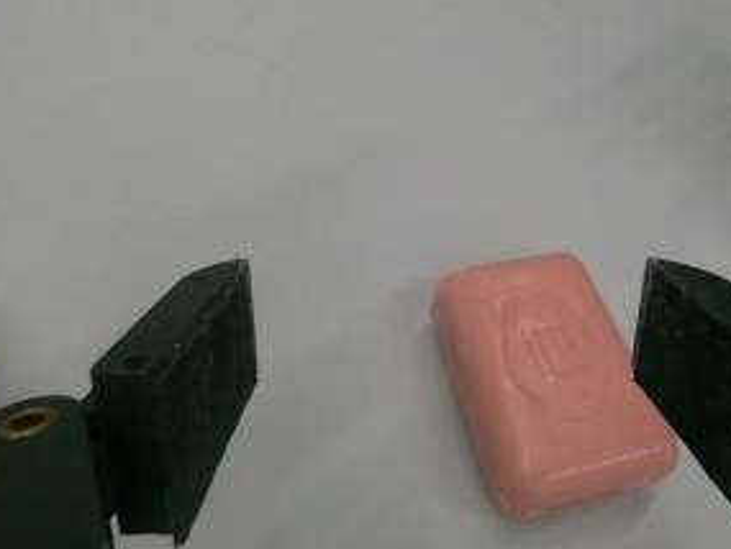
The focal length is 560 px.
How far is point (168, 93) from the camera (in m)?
0.266
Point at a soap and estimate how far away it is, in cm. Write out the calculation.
Location: (552, 380)
Opposite edges: (514, 260), (593, 499)
Size in the image = √((593 - 514)² + (499 - 260)²) = 252 px
Real size ≈ 7.5 cm
Distance from the camera = focal length × real size / size in the image = 560 × 7.5 / 252 = 16.7 cm
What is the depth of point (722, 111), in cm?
28.4
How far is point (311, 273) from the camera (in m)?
0.212
